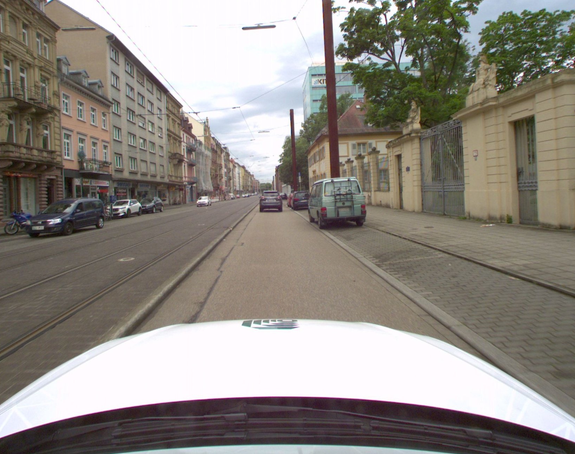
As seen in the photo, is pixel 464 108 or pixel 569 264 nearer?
pixel 569 264

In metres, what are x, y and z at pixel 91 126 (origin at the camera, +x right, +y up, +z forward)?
(-18.49, 9.30, 30.01)

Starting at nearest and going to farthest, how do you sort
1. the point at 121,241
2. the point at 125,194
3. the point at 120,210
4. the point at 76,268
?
the point at 76,268 < the point at 121,241 < the point at 120,210 < the point at 125,194

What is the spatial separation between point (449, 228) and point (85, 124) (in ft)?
101

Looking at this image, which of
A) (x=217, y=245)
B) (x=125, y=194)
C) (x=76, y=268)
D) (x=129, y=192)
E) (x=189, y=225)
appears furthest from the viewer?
(x=129, y=192)

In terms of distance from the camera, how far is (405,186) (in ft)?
64.5

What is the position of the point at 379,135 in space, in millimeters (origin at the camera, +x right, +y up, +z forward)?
(10462, 10525, 39178)

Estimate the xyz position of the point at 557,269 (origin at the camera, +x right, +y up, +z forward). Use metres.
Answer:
(4.17, -0.62, 5.68)

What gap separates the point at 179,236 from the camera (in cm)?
1164

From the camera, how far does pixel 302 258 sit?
320 inches

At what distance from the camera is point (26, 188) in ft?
74.9

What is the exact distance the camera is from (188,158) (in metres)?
67.9

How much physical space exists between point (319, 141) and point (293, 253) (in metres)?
36.2

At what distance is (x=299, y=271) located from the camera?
6751 millimetres

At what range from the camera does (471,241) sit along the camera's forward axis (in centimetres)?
858

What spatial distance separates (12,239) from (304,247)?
43.2ft

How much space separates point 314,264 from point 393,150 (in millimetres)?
14897

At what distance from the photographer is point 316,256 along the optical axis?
26.9 feet

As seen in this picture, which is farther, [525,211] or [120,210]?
[120,210]

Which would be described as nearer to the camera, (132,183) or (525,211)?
(525,211)

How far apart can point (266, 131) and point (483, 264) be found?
43440mm

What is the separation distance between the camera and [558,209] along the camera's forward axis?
30.4ft

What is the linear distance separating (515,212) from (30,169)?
1026 inches
